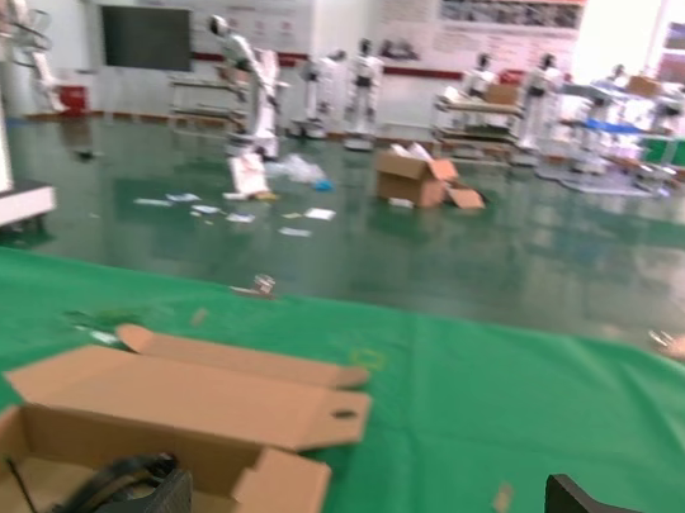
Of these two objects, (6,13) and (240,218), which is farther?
(240,218)

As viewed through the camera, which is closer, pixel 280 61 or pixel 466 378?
pixel 466 378

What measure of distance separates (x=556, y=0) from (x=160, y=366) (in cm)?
657.4

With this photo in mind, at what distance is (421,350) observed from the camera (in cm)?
64.2

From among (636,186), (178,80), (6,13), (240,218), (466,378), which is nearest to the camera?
(466,378)

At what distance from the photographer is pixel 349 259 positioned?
309.7 cm

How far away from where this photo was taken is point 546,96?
5.597 meters

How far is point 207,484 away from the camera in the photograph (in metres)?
0.395

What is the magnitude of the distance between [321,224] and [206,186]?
1281mm

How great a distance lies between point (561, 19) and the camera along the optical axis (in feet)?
18.921

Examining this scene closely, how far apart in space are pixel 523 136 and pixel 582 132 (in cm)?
61.9

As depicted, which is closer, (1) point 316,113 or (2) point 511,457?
(2) point 511,457

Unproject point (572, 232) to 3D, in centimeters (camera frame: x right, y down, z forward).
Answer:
(183.1, -19.0, 396.0)

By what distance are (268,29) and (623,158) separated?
4.447 meters

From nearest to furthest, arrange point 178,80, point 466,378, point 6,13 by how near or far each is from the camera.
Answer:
1. point 466,378
2. point 6,13
3. point 178,80

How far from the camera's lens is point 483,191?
4907 millimetres

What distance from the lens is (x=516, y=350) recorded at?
25.94 inches

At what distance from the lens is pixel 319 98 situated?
21.110 ft

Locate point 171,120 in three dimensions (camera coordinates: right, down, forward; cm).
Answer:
(-217.8, -173.1, 636.8)

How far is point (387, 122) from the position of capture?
643.6 centimetres

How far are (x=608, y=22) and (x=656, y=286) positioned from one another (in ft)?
12.509

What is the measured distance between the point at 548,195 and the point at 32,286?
4947 mm

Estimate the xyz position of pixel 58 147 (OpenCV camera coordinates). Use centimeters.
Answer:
(-295.0, -113.5, 514.8)
